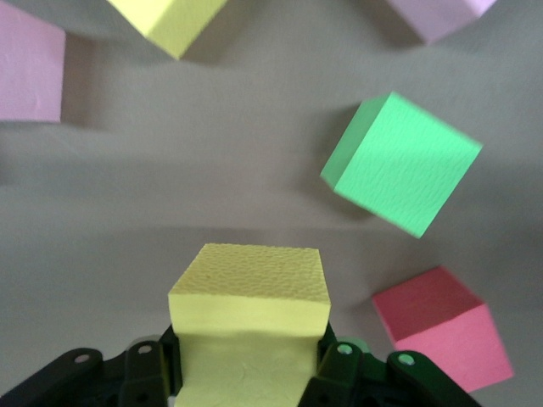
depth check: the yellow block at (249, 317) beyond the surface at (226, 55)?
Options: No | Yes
No
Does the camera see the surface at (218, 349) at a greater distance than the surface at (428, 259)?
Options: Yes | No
No
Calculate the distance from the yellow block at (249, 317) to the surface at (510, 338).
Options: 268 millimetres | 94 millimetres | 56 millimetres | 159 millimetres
268 millimetres
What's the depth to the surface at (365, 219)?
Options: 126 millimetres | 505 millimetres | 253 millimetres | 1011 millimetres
253 millimetres
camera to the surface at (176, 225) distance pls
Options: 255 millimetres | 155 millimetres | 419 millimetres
255 millimetres
